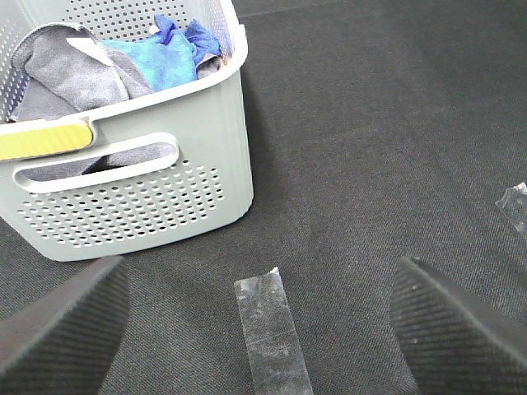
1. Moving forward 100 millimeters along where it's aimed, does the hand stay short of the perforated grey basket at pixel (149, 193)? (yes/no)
Yes
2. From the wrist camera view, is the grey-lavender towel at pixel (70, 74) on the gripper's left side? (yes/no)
Yes
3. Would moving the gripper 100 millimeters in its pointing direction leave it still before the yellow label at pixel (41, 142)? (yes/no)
Yes
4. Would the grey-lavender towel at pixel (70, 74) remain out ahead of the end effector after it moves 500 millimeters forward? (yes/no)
No
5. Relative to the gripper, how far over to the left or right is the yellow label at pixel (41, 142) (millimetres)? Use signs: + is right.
-142
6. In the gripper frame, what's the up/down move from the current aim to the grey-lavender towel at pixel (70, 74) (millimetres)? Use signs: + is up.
24
